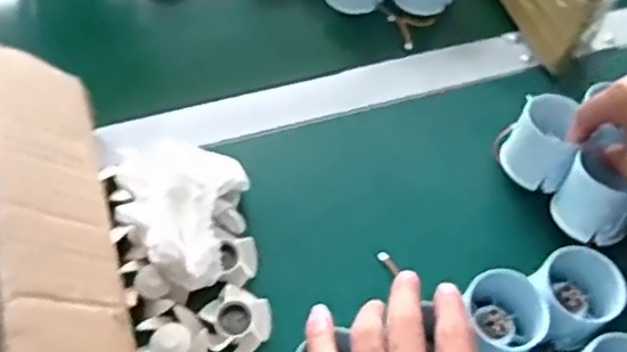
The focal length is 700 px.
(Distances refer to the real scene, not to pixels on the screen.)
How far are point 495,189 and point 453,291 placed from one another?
191mm

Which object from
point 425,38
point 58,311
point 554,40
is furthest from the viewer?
point 425,38

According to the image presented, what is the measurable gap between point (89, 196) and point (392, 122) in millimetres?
275

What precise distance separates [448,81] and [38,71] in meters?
0.351

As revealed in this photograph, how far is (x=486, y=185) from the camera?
1.959ft

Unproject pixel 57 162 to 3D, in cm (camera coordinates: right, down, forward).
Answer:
(-15.5, -0.9, 42.6)

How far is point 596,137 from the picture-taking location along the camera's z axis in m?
0.495

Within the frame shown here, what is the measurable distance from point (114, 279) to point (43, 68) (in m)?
0.153

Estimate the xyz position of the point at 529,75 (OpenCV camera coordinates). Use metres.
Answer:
(0.187, -0.087, 0.594)

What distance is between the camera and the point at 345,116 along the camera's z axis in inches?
23.96

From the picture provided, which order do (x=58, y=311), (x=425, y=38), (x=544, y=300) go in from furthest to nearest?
1. (x=425, y=38)
2. (x=544, y=300)
3. (x=58, y=311)

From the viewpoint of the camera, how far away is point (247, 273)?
1.553 feet

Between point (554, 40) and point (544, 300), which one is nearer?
point (544, 300)

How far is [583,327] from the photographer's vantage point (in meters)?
0.441

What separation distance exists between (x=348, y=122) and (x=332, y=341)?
0.250 metres

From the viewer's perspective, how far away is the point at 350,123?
2.001 feet

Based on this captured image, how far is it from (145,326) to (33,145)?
0.437ft

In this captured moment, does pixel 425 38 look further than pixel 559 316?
Yes

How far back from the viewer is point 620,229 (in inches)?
19.09

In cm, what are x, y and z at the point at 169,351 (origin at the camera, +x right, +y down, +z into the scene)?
(-9.0, 10.9, 44.4)

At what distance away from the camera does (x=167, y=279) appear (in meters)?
0.466

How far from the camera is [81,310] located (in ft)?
1.252
